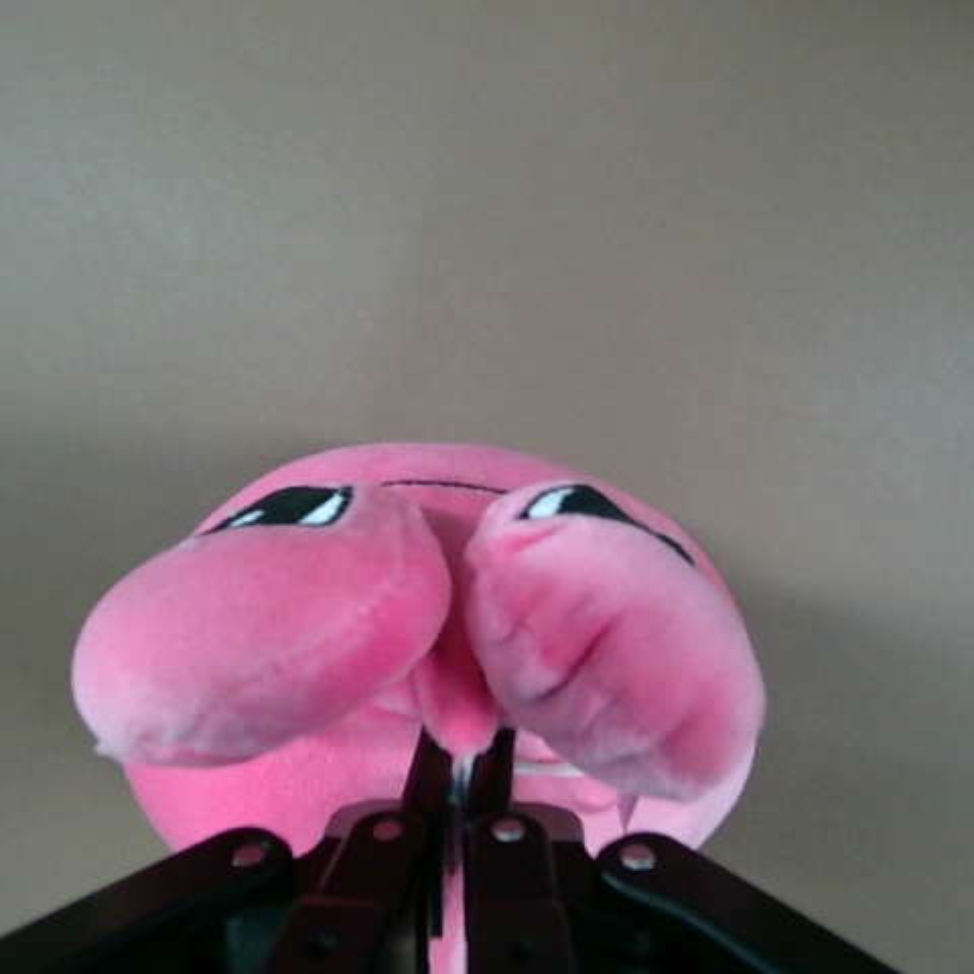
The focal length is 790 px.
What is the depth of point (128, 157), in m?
0.283
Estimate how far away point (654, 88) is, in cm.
28.3
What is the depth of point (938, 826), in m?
0.310
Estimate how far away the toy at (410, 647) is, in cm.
14.2
